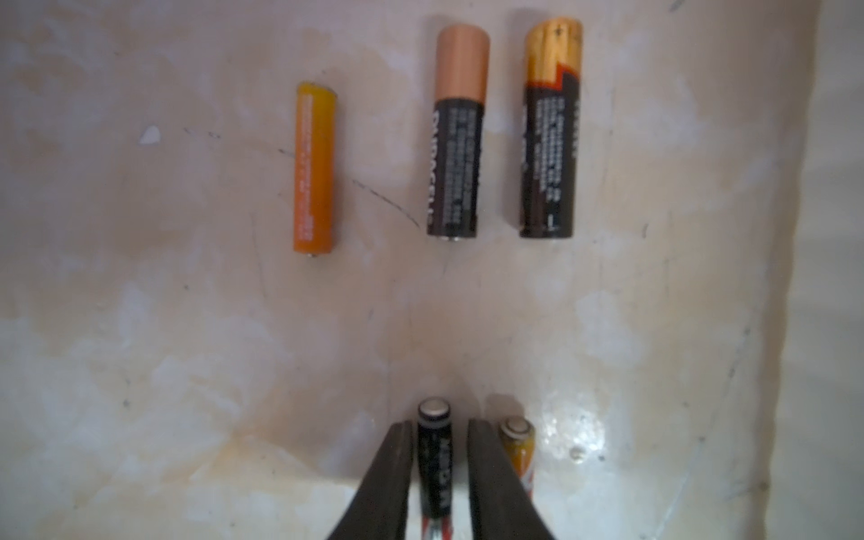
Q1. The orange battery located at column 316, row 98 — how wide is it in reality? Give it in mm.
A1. 10 millimetres

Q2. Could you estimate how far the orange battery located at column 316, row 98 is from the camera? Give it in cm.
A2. 8 centimetres

